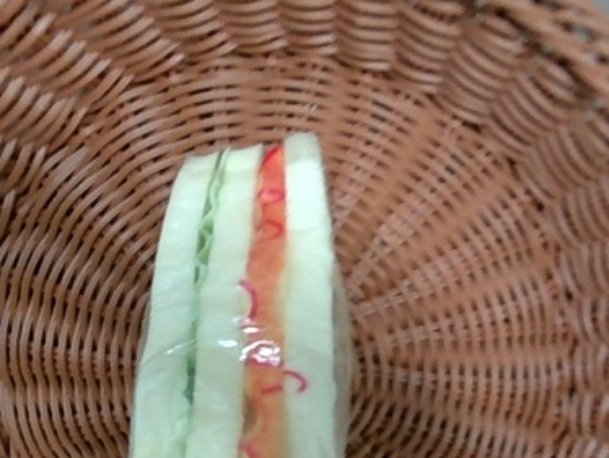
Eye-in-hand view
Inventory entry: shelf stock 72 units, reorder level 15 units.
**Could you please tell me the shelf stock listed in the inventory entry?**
72 units.

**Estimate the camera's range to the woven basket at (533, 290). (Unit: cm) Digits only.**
22.2

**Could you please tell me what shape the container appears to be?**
It appears rounded, with curved sides.

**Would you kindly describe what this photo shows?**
A layered sandwich in clear wrapping sits in a brown woven basket. Its pale bread layers are separated by a green filling and an orange-red filling. The basket fills the rest of the view.

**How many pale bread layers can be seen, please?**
Three layers.

